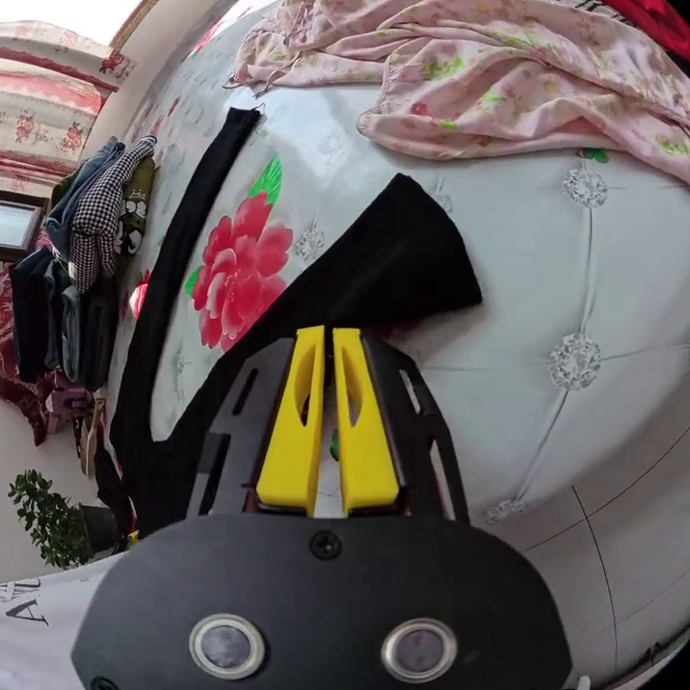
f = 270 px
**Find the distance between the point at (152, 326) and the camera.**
0.417 metres

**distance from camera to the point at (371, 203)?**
0.199 metres

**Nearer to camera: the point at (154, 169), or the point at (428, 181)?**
The point at (428, 181)

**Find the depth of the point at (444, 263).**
0.166 metres

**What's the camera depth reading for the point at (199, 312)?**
0.343 metres

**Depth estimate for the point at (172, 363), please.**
0.390 metres

